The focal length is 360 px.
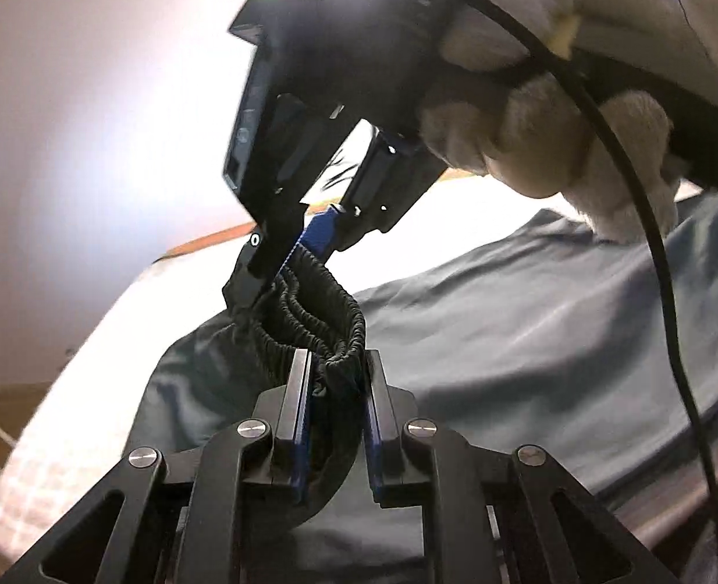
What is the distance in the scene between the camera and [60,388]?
0.29 metres

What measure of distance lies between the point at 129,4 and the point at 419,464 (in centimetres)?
78.5

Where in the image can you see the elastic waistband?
(326, 314)

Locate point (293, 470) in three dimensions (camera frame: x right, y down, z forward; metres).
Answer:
(-0.014, 0.039, 0.071)

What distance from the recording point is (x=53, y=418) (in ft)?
0.80

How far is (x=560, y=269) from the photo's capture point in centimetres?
30.9

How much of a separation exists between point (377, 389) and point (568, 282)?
0.27 meters

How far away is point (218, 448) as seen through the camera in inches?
2.73

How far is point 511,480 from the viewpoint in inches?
2.56

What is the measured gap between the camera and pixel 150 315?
15.53 inches

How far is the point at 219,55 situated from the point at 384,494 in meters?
0.66

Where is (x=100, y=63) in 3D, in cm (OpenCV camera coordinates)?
(-49.4, -43.2, 44.7)

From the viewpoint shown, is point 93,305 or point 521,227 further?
point 93,305

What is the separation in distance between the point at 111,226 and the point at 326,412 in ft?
2.44

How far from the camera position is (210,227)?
0.65 meters

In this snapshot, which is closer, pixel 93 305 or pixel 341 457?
pixel 341 457

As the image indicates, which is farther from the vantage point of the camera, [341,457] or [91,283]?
[91,283]

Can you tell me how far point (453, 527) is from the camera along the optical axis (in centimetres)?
5.2
